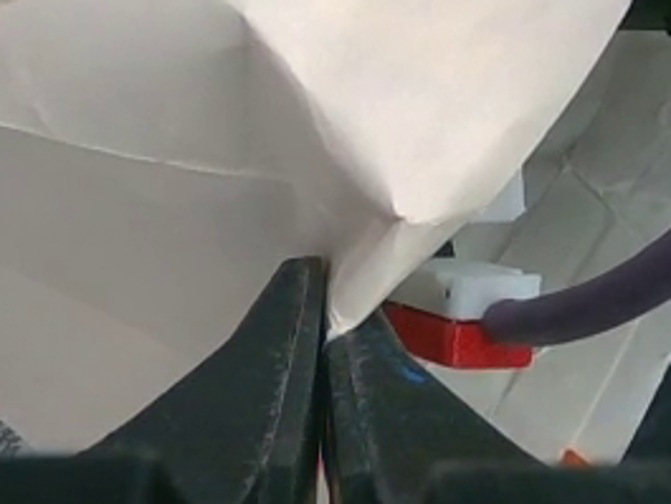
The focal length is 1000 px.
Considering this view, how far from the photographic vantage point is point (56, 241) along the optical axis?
0.16 metres

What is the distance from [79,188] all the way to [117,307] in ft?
0.08

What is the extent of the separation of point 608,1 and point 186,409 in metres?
0.09

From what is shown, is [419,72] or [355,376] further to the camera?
[419,72]

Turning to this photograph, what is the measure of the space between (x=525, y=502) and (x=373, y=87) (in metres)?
0.10

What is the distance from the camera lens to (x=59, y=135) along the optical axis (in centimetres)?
14.5

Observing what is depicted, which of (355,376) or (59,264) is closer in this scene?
(355,376)

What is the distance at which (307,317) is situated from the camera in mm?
116

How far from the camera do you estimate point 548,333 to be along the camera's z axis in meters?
0.14

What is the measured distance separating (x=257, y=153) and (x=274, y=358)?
0.04 metres

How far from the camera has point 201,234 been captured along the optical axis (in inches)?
5.55

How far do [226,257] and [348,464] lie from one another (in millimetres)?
66

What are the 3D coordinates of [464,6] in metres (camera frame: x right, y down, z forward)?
(0.017, -0.033, 0.132)

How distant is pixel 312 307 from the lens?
0.12m

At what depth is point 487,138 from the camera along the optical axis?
126mm

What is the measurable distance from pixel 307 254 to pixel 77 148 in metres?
0.04

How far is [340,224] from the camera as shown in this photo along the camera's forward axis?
0.12 meters

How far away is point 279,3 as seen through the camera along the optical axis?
127 mm

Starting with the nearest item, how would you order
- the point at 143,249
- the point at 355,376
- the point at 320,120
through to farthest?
the point at 355,376 < the point at 320,120 < the point at 143,249

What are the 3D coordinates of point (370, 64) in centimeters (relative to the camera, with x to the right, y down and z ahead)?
(0.5, -2.4, 12.6)

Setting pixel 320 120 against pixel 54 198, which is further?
pixel 54 198

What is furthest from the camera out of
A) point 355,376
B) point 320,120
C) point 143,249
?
point 143,249

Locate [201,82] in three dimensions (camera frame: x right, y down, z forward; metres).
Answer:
(-0.018, -0.023, 0.131)
